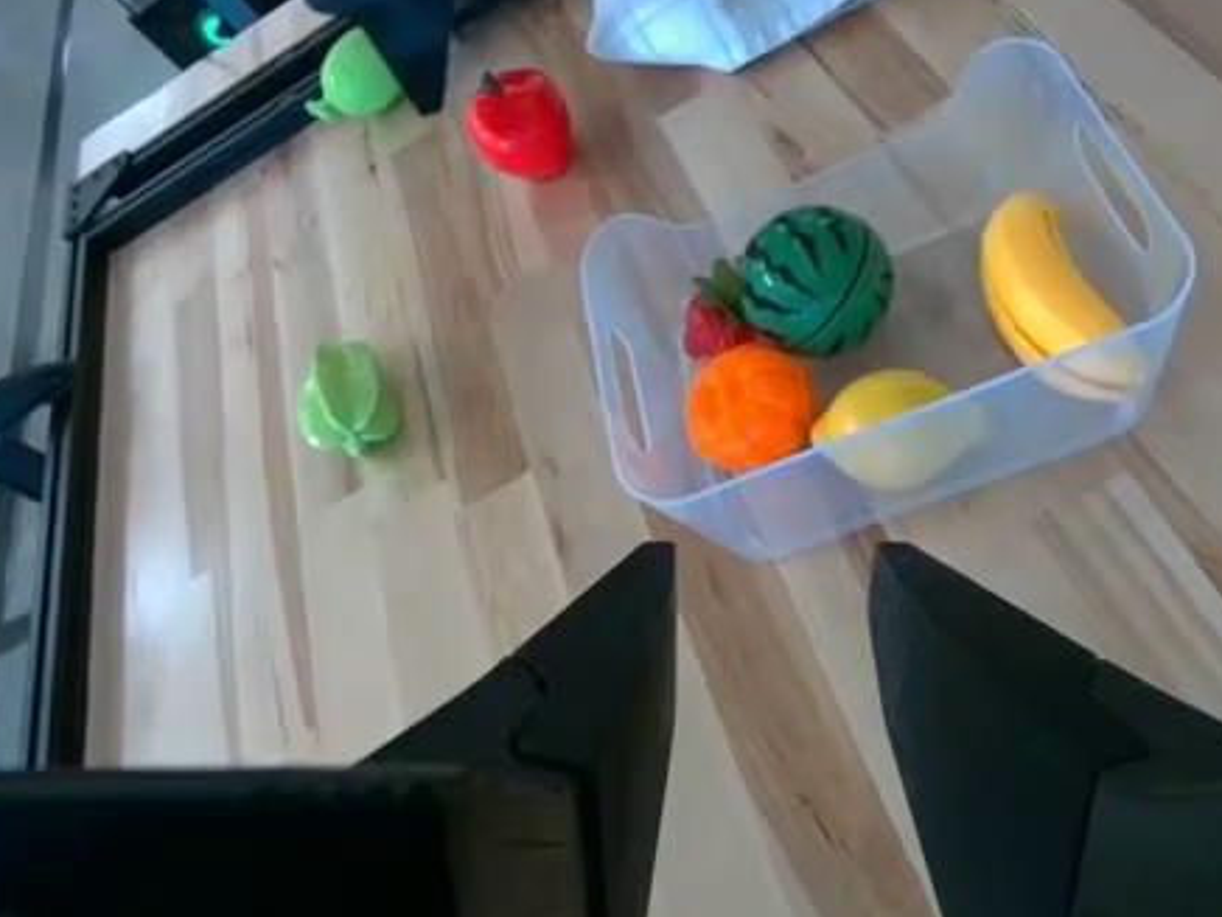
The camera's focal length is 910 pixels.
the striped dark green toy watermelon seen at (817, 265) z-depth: 34 centimetres
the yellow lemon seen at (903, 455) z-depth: 30 centimetres
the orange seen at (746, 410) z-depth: 34 centimetres
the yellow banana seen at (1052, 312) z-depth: 32 centimetres
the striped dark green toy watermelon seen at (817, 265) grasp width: 6 centimetres
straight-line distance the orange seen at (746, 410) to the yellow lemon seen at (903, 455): 6 centimetres
